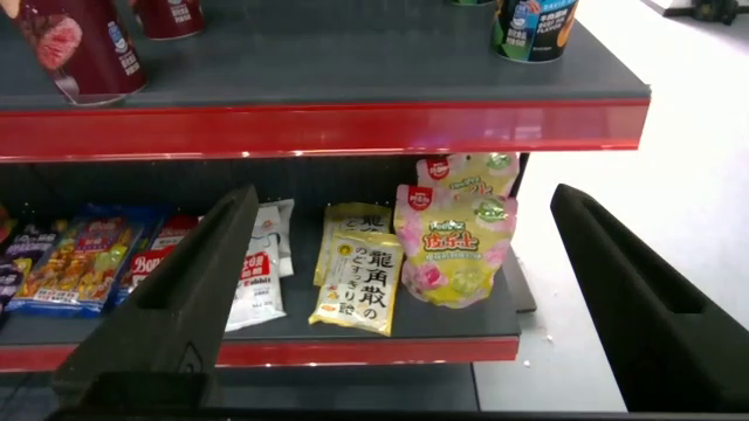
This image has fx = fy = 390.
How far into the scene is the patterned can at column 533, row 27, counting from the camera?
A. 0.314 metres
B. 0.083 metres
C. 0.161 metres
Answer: A
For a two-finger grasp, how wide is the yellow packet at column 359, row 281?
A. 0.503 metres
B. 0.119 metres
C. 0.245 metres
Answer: B
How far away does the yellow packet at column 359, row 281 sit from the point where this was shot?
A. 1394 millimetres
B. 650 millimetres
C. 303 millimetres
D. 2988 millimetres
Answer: B
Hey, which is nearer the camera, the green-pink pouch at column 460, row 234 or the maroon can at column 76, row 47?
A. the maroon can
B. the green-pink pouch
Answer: A
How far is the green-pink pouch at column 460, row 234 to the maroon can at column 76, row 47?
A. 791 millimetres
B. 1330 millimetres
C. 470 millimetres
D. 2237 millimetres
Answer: C
